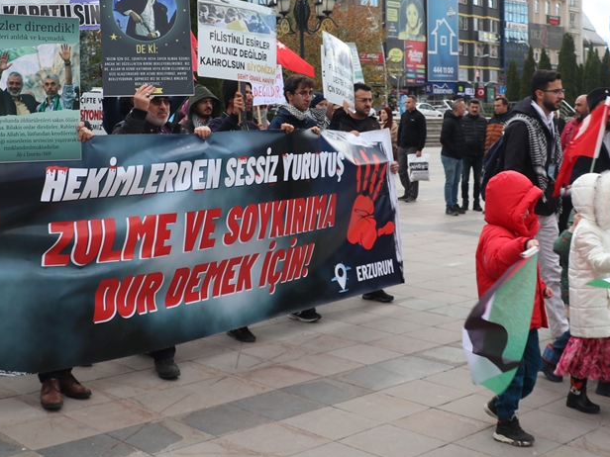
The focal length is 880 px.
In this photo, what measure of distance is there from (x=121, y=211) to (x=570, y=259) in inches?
113

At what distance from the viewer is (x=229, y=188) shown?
6510 millimetres

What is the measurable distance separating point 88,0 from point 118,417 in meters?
2.97

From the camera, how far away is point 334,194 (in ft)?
25.0

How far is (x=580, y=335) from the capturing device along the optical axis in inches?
216

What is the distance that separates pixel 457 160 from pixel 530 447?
35.9ft

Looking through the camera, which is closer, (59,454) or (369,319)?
(59,454)

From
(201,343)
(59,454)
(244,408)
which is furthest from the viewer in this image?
(201,343)

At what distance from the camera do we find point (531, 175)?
6.44m

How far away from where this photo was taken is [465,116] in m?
15.8

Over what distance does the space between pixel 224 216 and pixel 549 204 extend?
231cm

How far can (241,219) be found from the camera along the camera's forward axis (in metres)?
6.61

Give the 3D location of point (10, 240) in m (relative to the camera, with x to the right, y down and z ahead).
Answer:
(-1.77, 0.07, 5.24)

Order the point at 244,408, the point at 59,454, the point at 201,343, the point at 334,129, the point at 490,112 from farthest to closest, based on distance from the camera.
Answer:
the point at 490,112 → the point at 334,129 → the point at 201,343 → the point at 244,408 → the point at 59,454

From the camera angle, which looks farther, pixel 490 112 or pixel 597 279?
pixel 490 112

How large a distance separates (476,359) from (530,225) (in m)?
0.89

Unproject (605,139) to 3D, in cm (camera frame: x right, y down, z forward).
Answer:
(229, -68, 688)

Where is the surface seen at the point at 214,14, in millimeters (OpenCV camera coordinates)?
(-686, -1623, 6634)

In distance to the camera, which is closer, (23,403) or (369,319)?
(23,403)

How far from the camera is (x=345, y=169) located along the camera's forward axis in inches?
305

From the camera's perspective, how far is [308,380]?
6.12 metres

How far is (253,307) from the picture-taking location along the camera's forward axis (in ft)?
22.4

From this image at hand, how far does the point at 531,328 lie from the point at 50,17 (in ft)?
10.5
